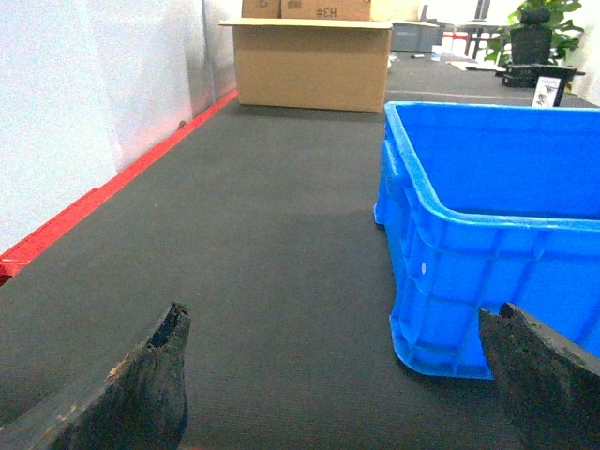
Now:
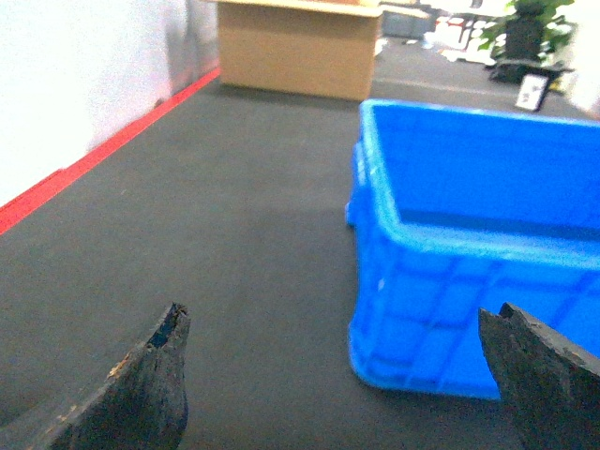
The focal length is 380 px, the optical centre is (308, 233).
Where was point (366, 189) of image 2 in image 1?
[401, 178]
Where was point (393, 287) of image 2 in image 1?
[437, 268]
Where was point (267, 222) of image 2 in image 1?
[297, 226]
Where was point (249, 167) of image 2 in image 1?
[274, 177]
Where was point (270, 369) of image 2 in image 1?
[314, 362]
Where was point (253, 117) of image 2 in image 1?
[273, 132]
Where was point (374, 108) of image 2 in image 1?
[397, 108]
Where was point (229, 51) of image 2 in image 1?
[246, 71]
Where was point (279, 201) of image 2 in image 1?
[307, 206]
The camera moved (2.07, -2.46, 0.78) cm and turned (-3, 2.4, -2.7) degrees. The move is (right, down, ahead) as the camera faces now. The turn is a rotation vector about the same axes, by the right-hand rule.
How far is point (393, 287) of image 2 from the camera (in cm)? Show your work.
Match in image 1: (437, 268)
Lens distortion: small
Without the rotation = (437, 268) rotated by (3, -2.4, 2.7) degrees = (418, 253)
Disparity in y = 253 − 287 = -34 px
Pixels from centre = 253 − 233 = 20 px
Depth = (focal length × move down − pixels from centre × move ahead) / disparity = (380 × (-2.46) − 20 × 0.78) / (-34) = (-934.8 − 15.6) / (-34) = -950.4 / (-34) = 28.0 cm
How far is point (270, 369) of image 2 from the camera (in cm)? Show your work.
Match in image 1: (314, 362)
Lens distortion: small
Without the rotation = (314, 362) rotated by (3, -2.4, 2.7) degrees = (293, 340)
Disparity in y = 340 − 369 = -29 px
Pixels from centre = 340 − 233 = 107 px
Depth = (focal length × move down − pixels from centre × move ahead) / disparity = (380 × (-2.46) − 107 × 0.78) / (-29) = (-934.8 − 83.46) / (-29) = -1018.26 / (-29) = 35.1 cm
